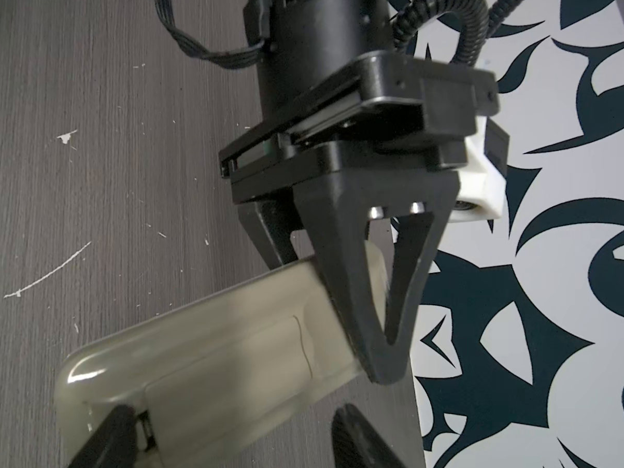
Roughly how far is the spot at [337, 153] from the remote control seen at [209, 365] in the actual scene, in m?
approx 0.073 meters
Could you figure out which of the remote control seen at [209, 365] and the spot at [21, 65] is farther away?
It's the spot at [21, 65].
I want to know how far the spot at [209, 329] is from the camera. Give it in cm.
Estimated at 10.7 centimeters.
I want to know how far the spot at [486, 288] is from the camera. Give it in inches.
The spot at [486, 288] sits about 26.8 inches away.
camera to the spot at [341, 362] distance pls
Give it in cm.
13.6 centimeters, roughly.
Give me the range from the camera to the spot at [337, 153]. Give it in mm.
The depth is 111 millimeters.
